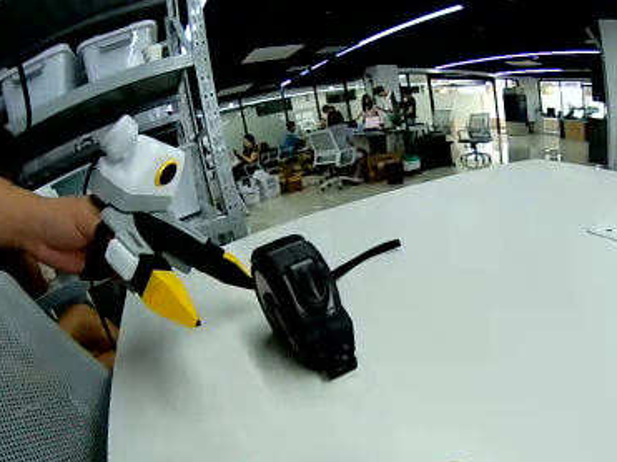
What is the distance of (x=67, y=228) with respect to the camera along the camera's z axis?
0.897 feet

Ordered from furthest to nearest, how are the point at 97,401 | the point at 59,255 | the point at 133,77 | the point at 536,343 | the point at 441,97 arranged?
the point at 441,97, the point at 133,77, the point at 59,255, the point at 97,401, the point at 536,343

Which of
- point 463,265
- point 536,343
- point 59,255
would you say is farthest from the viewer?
point 463,265

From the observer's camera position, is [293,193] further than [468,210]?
Yes

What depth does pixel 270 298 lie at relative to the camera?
25.4cm

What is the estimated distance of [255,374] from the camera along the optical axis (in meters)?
0.25

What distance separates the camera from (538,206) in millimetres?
489

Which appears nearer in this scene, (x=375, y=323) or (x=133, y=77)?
(x=375, y=323)

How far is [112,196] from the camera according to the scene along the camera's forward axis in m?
0.28

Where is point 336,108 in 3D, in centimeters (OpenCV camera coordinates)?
(42.1, -210.9, 578.4)

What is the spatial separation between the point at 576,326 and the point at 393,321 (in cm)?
15.1

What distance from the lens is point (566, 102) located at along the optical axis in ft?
14.70

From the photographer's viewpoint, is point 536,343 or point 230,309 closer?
point 536,343

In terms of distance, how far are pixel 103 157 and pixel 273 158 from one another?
559.6cm

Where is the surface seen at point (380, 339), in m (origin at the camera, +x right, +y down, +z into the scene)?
(0.054, 0.083, 0.255)

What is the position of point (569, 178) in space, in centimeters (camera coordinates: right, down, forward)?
(59.9, -15.8, 66.2)

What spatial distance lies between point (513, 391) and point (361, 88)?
6273 millimetres

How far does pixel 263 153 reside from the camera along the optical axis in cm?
577.9

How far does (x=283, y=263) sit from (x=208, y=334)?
14.3cm

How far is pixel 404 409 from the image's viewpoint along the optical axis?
0.595ft

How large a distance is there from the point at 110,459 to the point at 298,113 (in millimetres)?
6079

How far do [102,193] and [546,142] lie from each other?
6127 millimetres

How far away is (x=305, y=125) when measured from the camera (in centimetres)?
583.6
